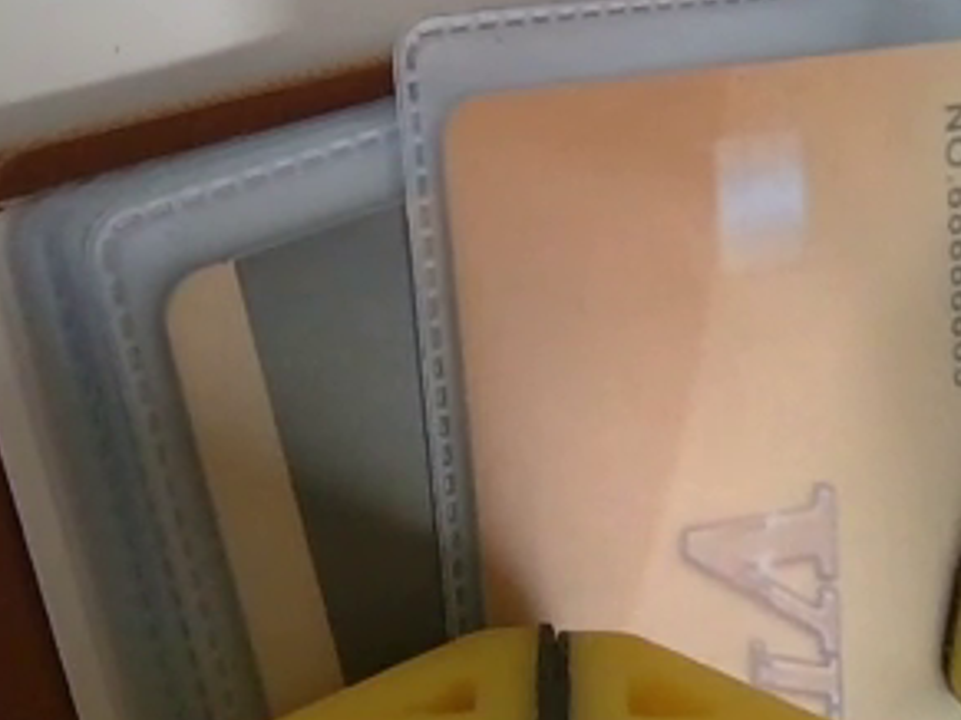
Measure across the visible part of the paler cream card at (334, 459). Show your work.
Real size: about 1.6 cm
Opposite edges: (206, 481), (424, 444)
Size in the image = sqrt((424 - 206)^2 + (481 - 444)^2) = 221 px
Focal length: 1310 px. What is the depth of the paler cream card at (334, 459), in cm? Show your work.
Distance from the camera = focal length * real size / size in the image = 1310 * 1.6 / 221 = 9.5 cm
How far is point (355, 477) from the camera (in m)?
0.092
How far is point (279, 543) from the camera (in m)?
0.089
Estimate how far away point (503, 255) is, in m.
0.094
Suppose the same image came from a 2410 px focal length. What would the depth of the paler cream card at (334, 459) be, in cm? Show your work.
Distance from the camera = focal length * real size / size in the image = 2410 * 1.6 / 221 = 17.4 cm
